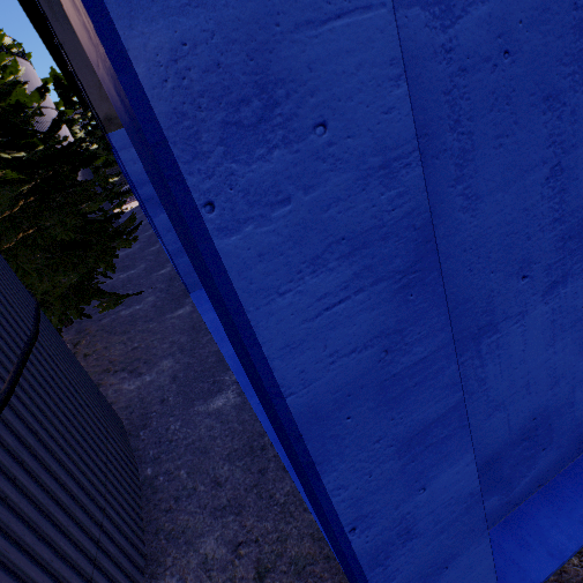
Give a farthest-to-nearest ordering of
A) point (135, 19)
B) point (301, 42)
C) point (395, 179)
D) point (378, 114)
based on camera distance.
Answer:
1. point (395, 179)
2. point (378, 114)
3. point (301, 42)
4. point (135, 19)

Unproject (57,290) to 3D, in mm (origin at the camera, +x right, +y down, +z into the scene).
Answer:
(-6546, -35, 9963)

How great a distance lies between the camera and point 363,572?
2218 mm

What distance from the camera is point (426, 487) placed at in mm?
2219

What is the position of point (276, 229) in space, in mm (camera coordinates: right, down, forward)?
(-57, -227, 1334)

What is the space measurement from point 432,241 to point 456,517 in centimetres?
189

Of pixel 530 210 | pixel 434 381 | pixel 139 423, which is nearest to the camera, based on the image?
pixel 434 381

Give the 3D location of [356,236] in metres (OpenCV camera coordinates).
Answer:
(0.26, -0.22, 1.49)

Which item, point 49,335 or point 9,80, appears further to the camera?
point 9,80

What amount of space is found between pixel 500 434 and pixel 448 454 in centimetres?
147

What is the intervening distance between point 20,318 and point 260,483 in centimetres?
378

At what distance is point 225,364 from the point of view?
7.70 meters

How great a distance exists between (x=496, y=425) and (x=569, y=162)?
2.14m

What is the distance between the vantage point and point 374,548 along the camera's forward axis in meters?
2.19

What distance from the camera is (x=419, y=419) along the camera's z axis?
6.58 feet

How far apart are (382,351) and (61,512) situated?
3706 mm

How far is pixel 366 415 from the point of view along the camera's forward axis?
1826 mm

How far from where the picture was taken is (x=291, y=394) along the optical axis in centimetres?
159

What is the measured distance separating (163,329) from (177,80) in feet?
32.0

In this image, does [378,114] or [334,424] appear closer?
[378,114]

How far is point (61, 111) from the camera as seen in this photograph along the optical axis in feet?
98.1

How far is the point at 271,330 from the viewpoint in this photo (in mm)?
1456

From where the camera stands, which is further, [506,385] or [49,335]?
[49,335]
